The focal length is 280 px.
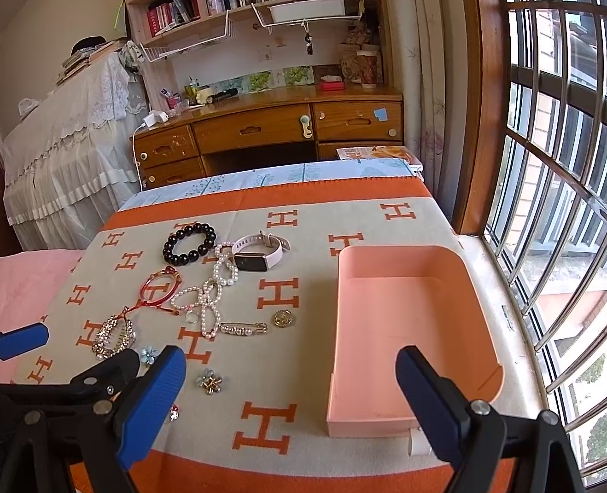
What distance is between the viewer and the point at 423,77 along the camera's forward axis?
0.80m

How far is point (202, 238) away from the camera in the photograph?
42.1 cm

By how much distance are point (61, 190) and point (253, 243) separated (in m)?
1.53

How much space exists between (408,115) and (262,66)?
0.88 metres

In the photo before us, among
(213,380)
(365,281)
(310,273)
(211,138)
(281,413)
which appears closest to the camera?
(281,413)

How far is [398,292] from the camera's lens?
0.940 feet

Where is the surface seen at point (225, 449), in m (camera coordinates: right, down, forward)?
(-0.062, 0.164, 0.179)

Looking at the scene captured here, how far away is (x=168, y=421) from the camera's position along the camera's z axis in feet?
0.65

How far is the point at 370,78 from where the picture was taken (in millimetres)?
1029

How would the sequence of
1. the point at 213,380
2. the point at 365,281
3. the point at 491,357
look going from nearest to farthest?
1. the point at 491,357
2. the point at 213,380
3. the point at 365,281

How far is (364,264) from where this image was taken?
0.30 metres

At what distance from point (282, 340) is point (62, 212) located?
5.578 feet

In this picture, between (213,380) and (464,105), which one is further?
(464,105)

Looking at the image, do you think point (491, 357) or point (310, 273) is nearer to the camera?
point (491, 357)

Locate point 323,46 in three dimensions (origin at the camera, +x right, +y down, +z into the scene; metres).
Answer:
(0.114, -1.050, 1.200)

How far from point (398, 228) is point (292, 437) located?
0.29 metres

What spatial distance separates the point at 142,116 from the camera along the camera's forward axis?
1.20 metres

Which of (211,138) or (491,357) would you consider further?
(211,138)

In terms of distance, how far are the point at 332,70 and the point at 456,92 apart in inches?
30.38

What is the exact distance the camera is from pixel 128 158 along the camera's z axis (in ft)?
3.85

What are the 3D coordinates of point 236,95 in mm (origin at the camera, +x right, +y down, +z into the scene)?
(-360, -843, 1369)

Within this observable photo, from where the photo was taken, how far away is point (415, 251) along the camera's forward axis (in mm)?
279

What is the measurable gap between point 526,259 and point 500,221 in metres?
0.23
